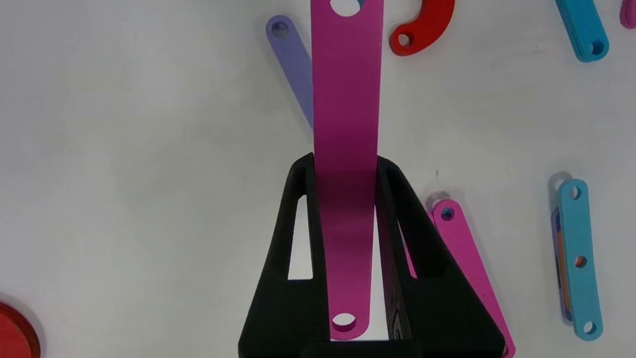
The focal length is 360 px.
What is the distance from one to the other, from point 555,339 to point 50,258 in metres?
0.35

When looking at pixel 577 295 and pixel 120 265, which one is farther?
pixel 577 295

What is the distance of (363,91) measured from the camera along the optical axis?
0.11m

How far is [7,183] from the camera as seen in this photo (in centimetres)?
21.4

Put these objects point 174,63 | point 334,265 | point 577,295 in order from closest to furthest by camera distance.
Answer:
1. point 334,265
2. point 174,63
3. point 577,295

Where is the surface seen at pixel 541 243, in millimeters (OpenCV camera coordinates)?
(159, 46, 249)

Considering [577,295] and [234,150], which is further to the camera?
[577,295]

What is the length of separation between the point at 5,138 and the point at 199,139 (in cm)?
11.4

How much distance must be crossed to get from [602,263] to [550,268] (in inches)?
1.62

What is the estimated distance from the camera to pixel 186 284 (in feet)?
0.75

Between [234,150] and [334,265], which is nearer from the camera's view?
[334,265]

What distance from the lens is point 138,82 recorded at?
0.21 meters

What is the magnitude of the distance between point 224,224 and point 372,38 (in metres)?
0.16

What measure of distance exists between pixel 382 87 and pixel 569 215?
156 millimetres

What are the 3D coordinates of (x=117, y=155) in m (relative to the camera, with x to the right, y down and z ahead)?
(-0.123, -0.015, 0.218)

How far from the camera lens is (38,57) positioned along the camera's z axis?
0.684 feet

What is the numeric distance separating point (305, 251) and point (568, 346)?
213 mm

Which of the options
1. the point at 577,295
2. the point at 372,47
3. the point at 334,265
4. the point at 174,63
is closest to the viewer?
the point at 372,47

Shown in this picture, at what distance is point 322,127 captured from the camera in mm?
113

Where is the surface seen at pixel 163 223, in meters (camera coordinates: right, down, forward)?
(-0.098, 0.028, 0.224)

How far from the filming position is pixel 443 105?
0.23 m

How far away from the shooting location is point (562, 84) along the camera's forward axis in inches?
9.38

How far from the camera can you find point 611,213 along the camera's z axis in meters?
0.25
